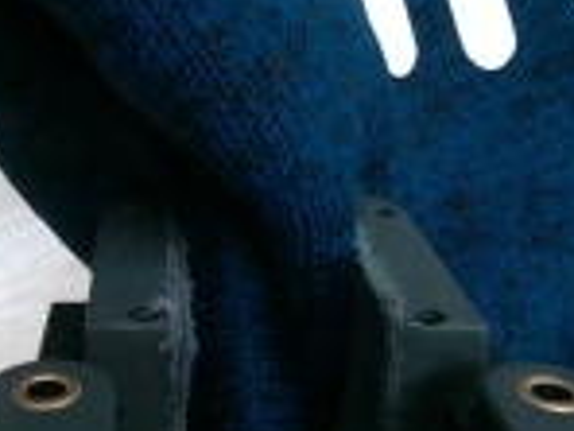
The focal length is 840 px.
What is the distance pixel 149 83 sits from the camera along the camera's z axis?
8.3cm

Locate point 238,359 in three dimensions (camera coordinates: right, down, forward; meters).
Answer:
(-0.005, 0.016, 0.092)

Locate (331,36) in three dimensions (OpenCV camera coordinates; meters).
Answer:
(0.005, -0.020, 0.094)

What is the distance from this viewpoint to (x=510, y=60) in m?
0.163

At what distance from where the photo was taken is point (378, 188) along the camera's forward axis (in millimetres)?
121

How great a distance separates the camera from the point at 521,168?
158 millimetres

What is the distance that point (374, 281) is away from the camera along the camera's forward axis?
0.280 ft

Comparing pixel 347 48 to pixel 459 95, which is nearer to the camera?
pixel 347 48

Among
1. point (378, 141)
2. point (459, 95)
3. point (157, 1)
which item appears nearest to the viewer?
point (157, 1)

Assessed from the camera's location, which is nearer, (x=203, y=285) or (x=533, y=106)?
(x=203, y=285)

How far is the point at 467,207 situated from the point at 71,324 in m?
0.079

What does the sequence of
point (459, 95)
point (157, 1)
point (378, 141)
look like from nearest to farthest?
1. point (157, 1)
2. point (378, 141)
3. point (459, 95)

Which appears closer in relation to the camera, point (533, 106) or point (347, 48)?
point (347, 48)

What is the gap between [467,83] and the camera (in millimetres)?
153

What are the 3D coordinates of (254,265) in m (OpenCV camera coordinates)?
(-0.004, 0.006, 0.093)

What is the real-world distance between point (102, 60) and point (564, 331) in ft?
0.366

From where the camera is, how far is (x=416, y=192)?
0.448ft

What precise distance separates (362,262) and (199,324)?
0.063ft

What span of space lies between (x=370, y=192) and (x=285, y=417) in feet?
0.121

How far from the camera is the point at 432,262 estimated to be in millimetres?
90

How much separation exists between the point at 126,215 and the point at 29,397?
0.106 feet

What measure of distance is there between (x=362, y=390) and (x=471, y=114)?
7.7 centimetres

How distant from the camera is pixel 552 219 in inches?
6.40
